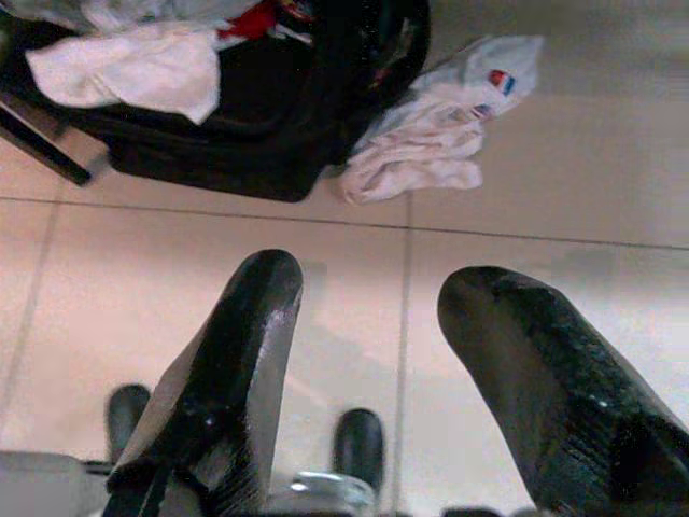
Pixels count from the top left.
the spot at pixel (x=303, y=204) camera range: 69.5 cm.
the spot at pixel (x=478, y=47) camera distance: 72.6 cm.
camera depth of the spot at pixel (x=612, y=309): 66.4 cm.
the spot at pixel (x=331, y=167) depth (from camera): 70.6 cm.
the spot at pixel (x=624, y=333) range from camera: 65.7 cm.
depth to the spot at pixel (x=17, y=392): 64.4 cm.
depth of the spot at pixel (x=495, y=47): 72.9 cm.
